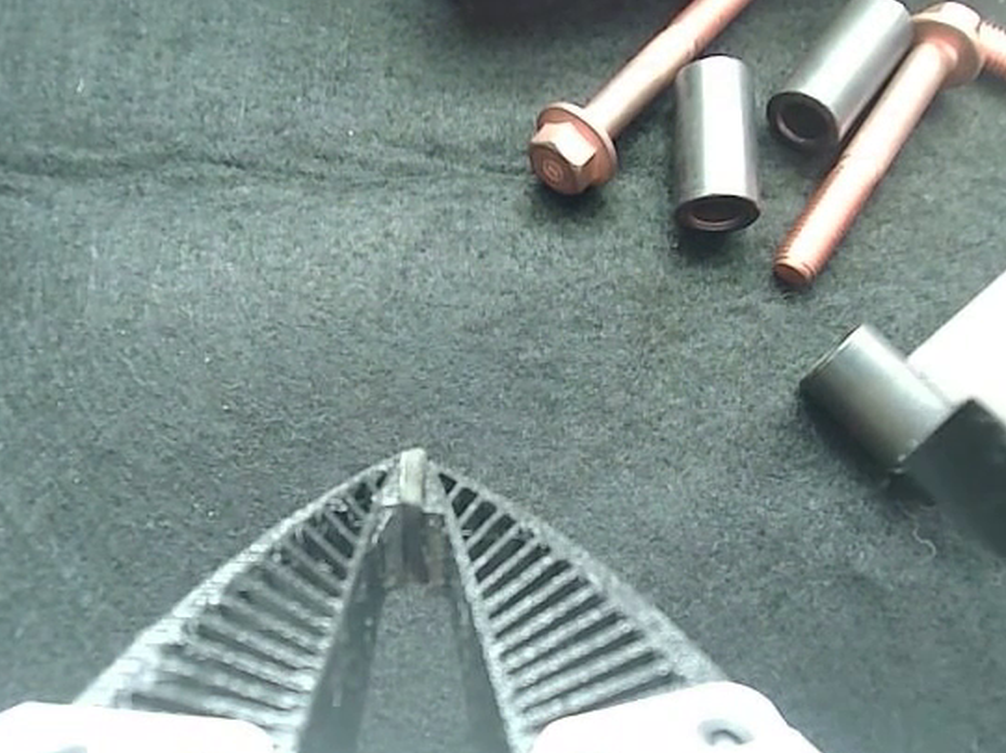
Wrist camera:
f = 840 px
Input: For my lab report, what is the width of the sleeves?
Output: 1.6 cm.
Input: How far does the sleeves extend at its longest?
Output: 3.6 cm.
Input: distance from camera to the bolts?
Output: 17.8 cm.
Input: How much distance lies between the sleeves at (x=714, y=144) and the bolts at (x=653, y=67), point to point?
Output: 2.3 cm.
